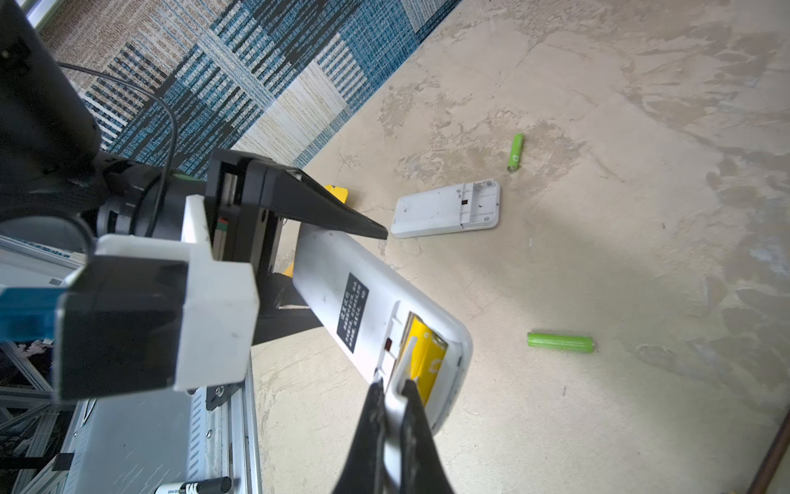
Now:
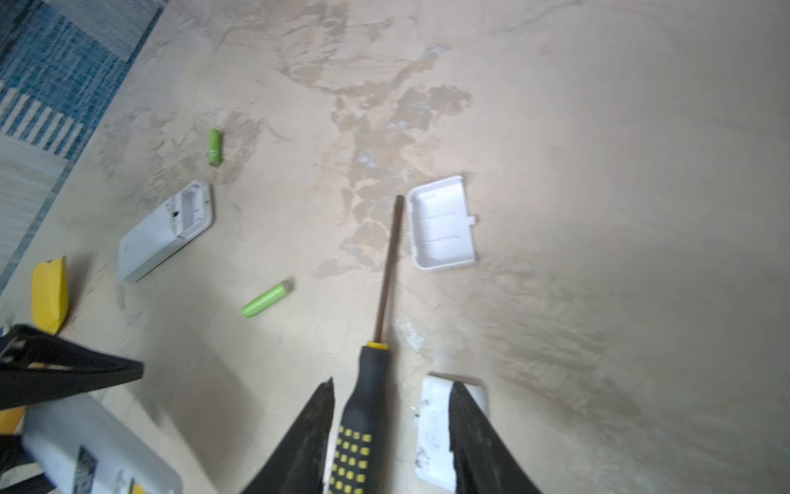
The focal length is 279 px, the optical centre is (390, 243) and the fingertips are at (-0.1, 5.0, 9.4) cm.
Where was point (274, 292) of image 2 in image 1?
[577, 343]
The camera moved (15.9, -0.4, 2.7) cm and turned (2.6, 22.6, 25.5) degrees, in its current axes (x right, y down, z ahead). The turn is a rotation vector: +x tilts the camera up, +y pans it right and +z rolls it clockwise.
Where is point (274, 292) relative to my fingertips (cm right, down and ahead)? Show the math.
Same point in image 1: (577, 343)
Lens distortion: small
Without the rotation = (577, 343) rotated by (-2.6, -22.6, -25.5) degrees = (471, 284)
Parallax in x = 471 - 274 = 197 px
Pixels from centre = 471 - 390 = 81 px
Depth = (focal length * move right - pixels from centre * move ahead) / parallax = (279 * 15.9 - 81 * 2.7) / 197 = (4436.1 - 218.7) / 197 = 4217.4 / 197 = 21.4 cm
Right of the camera ≈ -8.9 cm
Down from the camera ≈ 3.5 cm
From the fingertips = (right, down, depth) - fingertips = (-8.9, 3.5, 21.4) - (-0.1, 5.0, 9.4) = (-8.8, -1.5, 12.0) cm
Between the fingers? no
